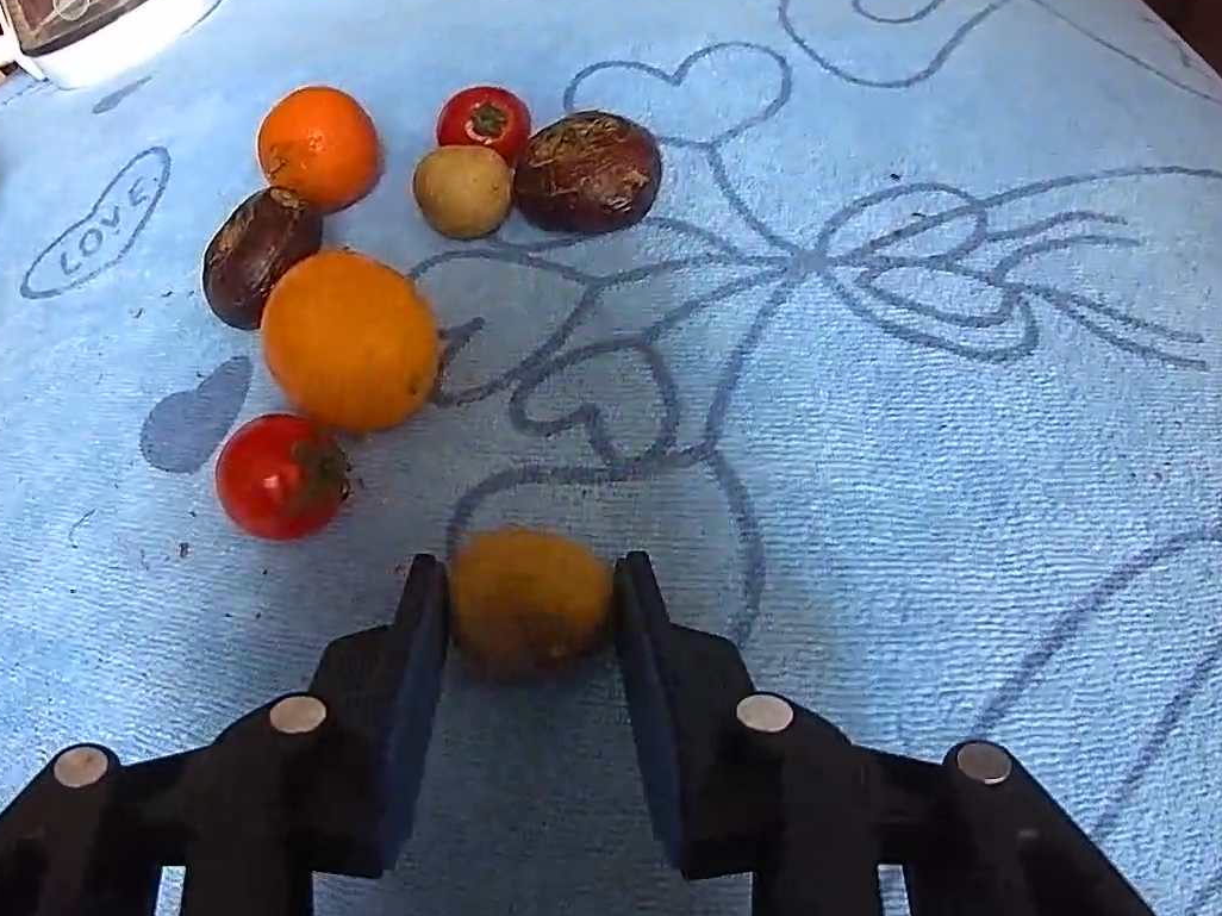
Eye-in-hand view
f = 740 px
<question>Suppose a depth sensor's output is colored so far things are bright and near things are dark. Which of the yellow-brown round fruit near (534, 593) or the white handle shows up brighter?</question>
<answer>the white handle</answer>
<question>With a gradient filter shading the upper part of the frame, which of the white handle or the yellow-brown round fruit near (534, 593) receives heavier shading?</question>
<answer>the white handle</answer>
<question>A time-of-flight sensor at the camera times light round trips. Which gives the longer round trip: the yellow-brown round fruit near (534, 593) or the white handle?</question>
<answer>the white handle</answer>
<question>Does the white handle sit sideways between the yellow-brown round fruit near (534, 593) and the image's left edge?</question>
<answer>yes</answer>
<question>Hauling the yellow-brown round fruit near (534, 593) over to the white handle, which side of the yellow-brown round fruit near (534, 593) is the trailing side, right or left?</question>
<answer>right</answer>
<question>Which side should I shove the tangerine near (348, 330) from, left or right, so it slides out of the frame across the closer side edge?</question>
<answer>right</answer>
